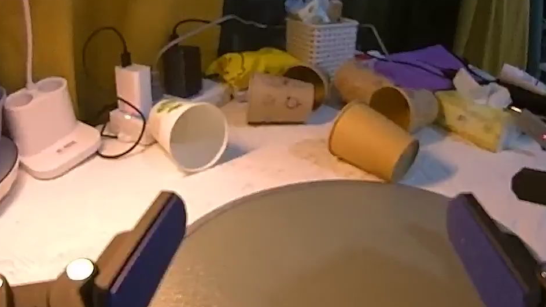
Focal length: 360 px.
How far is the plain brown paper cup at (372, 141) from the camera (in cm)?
37.3
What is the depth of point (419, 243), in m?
0.267
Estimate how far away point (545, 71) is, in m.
1.141
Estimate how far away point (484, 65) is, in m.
1.124
